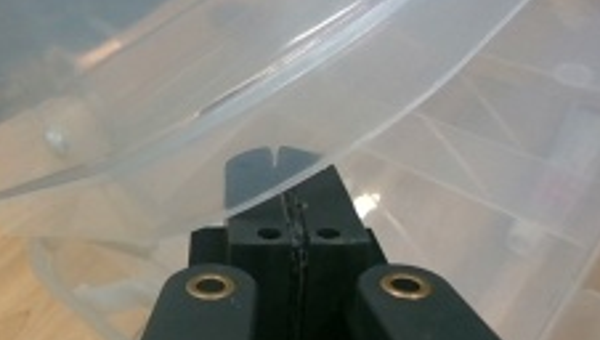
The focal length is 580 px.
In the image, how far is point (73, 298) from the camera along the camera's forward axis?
0.301m

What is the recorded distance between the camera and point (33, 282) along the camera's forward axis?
0.311 metres

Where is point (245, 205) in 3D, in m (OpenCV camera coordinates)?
(-0.010, 0.006, 0.101)

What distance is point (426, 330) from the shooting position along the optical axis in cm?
7.1

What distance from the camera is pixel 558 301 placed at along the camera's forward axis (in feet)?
0.955

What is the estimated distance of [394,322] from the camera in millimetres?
72

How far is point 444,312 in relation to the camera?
75 mm

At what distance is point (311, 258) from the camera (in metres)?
0.087

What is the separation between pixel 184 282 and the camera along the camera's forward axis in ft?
0.254

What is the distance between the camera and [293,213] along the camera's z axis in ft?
0.326
